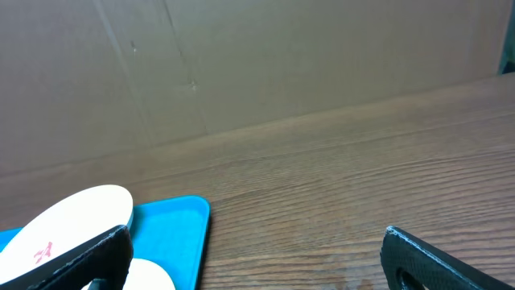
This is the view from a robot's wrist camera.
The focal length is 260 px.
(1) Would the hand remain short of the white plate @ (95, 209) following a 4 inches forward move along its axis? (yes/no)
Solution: yes
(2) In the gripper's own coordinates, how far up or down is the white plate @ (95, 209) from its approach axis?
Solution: down 8.0 inches
